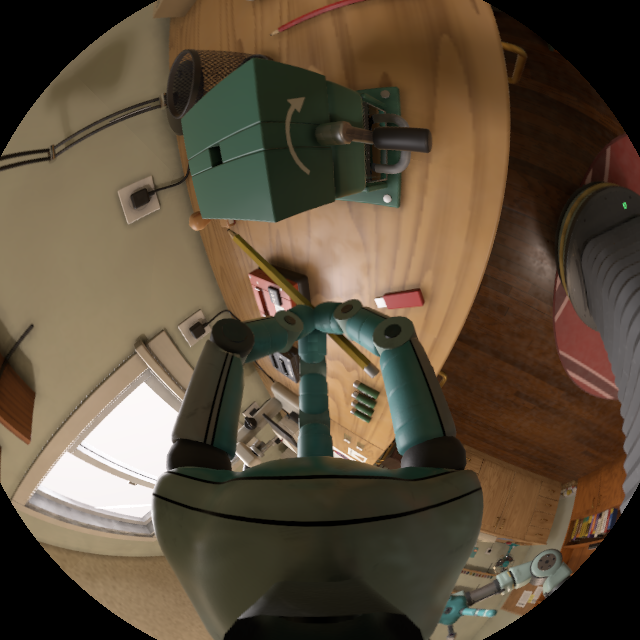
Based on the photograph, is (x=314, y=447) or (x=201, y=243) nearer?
(x=314, y=447)

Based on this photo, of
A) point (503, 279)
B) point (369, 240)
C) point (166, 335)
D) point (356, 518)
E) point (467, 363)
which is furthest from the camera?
point (467, 363)

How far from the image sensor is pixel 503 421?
111.8 centimetres

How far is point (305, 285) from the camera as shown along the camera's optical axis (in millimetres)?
292

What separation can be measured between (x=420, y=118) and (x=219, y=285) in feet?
1.88

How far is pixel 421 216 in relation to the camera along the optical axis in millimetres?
155

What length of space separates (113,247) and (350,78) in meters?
0.51

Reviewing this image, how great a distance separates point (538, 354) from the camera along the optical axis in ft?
2.46

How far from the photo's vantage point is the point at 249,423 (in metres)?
0.60

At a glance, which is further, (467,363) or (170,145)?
(467,363)

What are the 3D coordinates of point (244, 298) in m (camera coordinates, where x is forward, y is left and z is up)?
(0.481, 0.176, 0.050)

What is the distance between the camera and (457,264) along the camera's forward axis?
0.517 feet

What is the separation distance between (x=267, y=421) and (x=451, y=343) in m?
0.62

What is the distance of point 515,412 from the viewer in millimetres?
1007

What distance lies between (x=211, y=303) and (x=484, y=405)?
70.38 inches

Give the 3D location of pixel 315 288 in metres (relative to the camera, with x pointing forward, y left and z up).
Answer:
(0.300, 0.006, 0.044)

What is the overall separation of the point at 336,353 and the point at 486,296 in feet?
3.13

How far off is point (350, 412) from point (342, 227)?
0.39 meters

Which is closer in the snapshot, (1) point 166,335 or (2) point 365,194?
(2) point 365,194

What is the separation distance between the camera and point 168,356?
0.49 metres

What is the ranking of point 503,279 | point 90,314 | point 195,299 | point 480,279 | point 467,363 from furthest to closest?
point 467,363, point 503,279, point 195,299, point 90,314, point 480,279

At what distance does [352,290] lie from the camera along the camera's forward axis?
10.18 inches

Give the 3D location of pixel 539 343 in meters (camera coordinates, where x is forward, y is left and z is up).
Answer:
(0.723, -1.172, -0.126)
